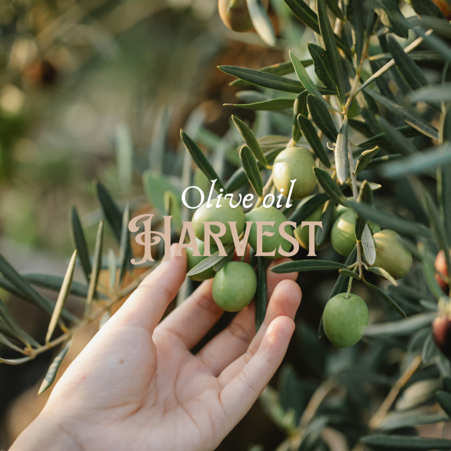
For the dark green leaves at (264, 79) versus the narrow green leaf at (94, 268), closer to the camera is the dark green leaves.
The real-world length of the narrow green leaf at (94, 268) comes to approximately 5.2 cm.
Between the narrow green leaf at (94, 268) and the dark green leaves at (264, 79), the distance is 13.4 cm.
